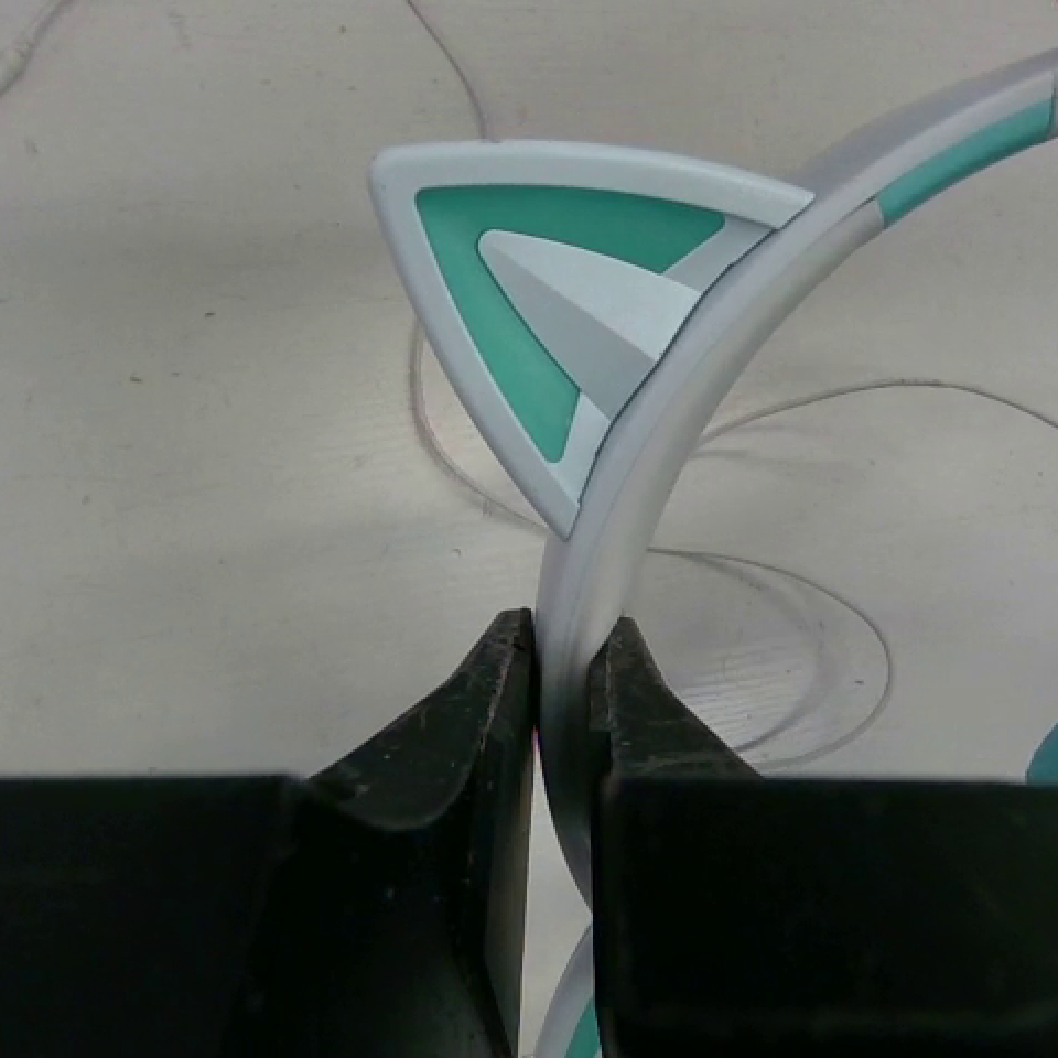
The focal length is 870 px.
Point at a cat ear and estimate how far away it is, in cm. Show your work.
Position in the image: (558, 263)
Opposite edges: (390, 150), (665, 349)
Span in pixels = sqrt((665 - 390)^2 + (349 - 150)^2) = 339 px
Real span: about 4.0 cm
Depth = focal length * real span / span in pixels = 870 * 4.0 / 339 = 10.3 cm
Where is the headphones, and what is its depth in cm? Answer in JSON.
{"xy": [598, 287], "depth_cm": 10.7}
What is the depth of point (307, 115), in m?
0.308
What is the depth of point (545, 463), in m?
0.114
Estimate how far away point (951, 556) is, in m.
0.375
